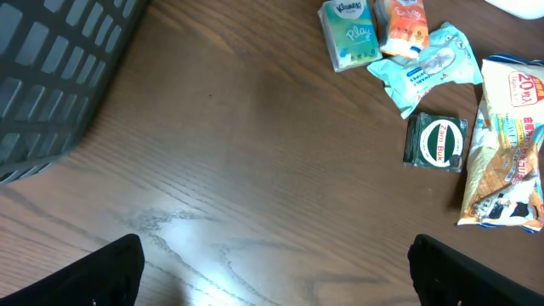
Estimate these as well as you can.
the snack bag @ column 446, row 64 relative to gripper (inches; positive means right and up and forward): 7.6, 1.1, 9.8
